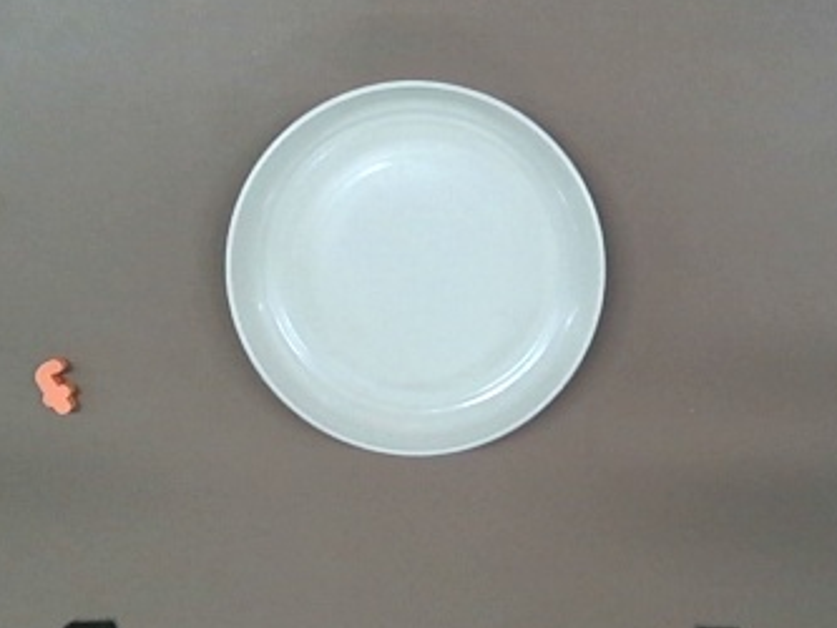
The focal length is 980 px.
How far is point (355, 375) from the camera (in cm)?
53.8
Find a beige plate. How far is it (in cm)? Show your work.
Pixel: (413, 267)
Opposite edges: (224, 268), (607, 268)
Size in the image = 607 - 224 = 383 px
Actual size ≈ 20.0 cm
Depth = focal length * actual size / size in the image = 980 * 20.0 / 383 = 51.2 cm
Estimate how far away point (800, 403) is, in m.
0.543
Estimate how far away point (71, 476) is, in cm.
55.9
